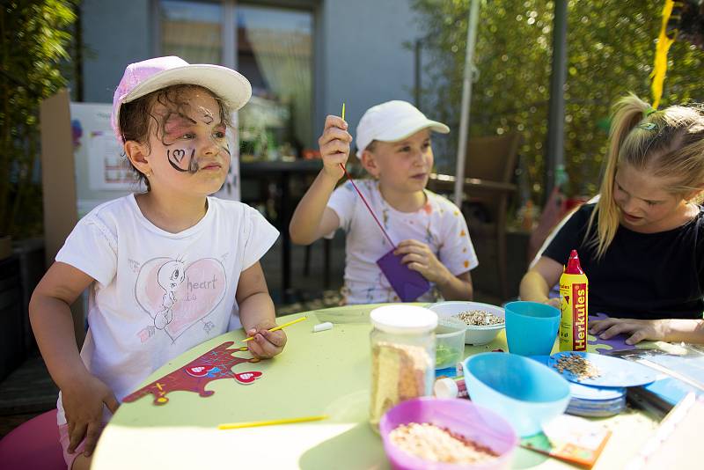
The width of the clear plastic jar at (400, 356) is 7.6 centimeters.
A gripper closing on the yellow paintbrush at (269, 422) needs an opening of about 0.7 centimeters.
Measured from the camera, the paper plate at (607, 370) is 97.4 centimeters away.
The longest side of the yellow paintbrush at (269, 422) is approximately 13.7 centimeters.
